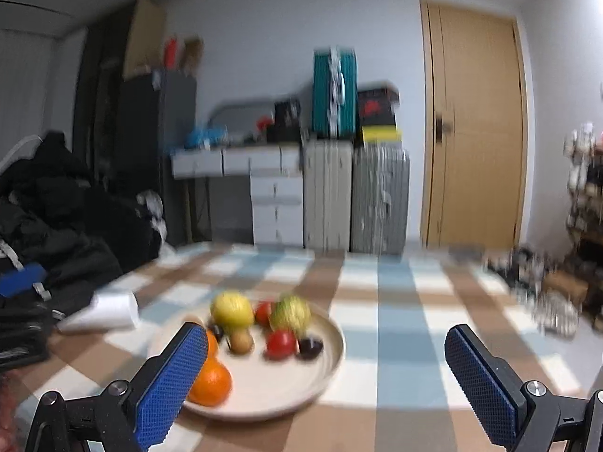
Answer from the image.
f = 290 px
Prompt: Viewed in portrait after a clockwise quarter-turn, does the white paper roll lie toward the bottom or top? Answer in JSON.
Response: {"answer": "top"}

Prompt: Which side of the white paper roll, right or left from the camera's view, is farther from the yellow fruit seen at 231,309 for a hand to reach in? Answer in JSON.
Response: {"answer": "left"}

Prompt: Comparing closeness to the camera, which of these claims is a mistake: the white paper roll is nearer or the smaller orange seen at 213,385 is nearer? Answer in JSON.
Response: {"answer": "the white paper roll is nearer"}

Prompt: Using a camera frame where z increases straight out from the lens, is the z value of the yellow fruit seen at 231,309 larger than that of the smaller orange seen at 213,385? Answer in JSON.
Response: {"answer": "yes"}

